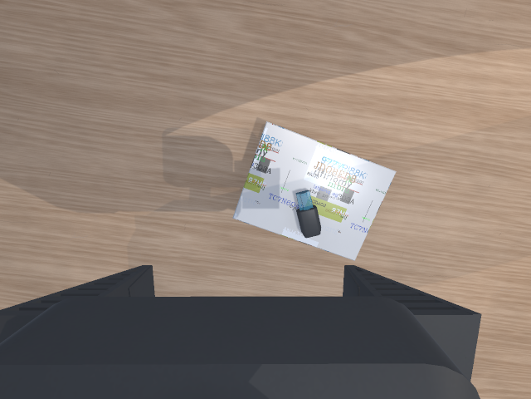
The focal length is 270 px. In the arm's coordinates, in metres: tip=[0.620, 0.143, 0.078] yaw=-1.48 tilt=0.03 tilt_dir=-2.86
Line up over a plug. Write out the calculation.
Plug: pixel (308, 215)
Where the gripper would land: (259, 211)
Offset right in the picture ≈ 0.042 m
Offset up in the picture ≈ 0.000 m
Picture right, in the arm's axes = (cos(yaw), sin(yaw)) = (cos(-1.48), sin(-1.48)) = (0.091, -0.996)
Picture up, in the arm's axes = (-sin(yaw), cos(yaw)) = (0.996, 0.091)
Move = offset right × picture right + offset up × picture up = 0.042 × (0.091, -0.996) + 0.000 × (0.996, 0.091) = (0.004, -0.042) m
Target = tip + move = (0.620, 0.143) + (0.004, -0.042) = (0.624, 0.101) m
Distance to move = √(0.004² + (-0.042)²) = 0.042 m
Lined up to begin with (within 0.02 m)? 0.042 ≥ 0.02, so no
